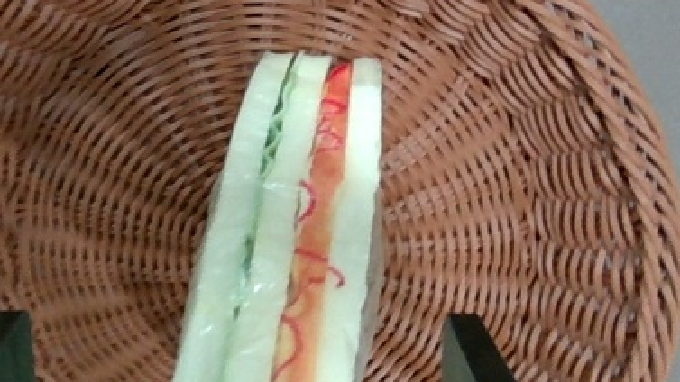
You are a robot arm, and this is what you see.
Question: A crop window starts centred on the image; to bring it closer to the basket near (58, 146), should it slide right or left?
Answer: Left

Question: After flipping this image so left swaps with right, is the basket near (58, 146) on the right or left?
Answer: Right

